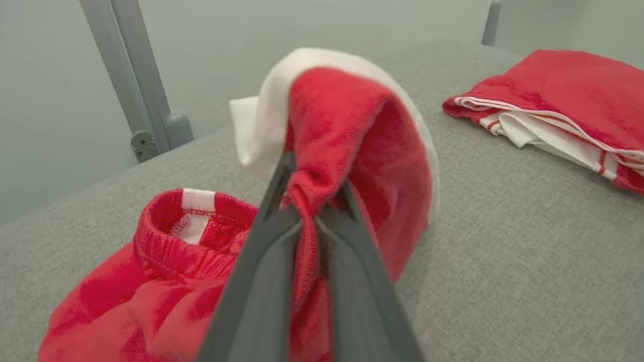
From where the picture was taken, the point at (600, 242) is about 26.9 centimeters away.
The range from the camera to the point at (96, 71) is 51.8 centimeters.
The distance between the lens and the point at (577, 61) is 41.5 centimeters.
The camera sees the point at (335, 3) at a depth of 74.5 centimeters.
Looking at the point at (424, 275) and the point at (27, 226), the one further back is the point at (27, 226).
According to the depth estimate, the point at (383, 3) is 83.0 centimeters from the camera.
